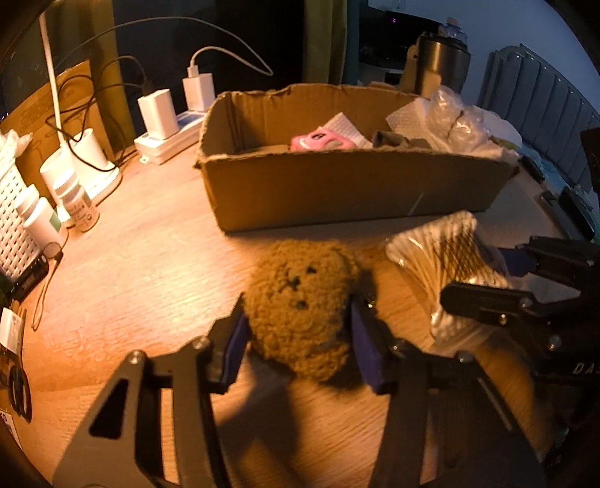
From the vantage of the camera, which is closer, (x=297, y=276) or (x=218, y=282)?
(x=297, y=276)

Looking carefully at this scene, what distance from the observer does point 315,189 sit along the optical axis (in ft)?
0.429

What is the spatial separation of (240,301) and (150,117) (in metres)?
0.239

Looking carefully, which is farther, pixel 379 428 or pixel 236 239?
pixel 236 239

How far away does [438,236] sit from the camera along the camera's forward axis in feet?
0.389

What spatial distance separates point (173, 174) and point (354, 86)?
8.21 inches

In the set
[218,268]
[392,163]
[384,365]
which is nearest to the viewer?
[384,365]

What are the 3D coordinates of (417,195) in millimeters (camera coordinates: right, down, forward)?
(86, -33, 147)

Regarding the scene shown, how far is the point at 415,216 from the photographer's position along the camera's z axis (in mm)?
172

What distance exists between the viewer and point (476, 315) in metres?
0.084

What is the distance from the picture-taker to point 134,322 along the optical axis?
0.114 metres

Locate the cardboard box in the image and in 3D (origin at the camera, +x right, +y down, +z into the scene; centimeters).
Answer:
(338,195), at (2.5, -2.9, 13.9)

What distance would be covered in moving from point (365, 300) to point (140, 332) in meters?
0.135

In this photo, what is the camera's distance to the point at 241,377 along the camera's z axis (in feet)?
0.332

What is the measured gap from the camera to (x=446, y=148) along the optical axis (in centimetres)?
17.8

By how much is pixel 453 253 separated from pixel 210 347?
0.433 ft

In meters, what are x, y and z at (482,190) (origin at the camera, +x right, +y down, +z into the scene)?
(0.159, -0.045, 0.147)

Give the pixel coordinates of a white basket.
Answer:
(11, 210)

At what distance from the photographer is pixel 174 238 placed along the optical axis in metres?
0.158
